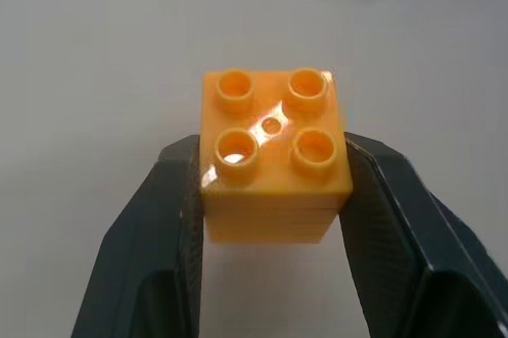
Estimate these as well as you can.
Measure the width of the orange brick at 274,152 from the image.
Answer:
3.1 centimetres
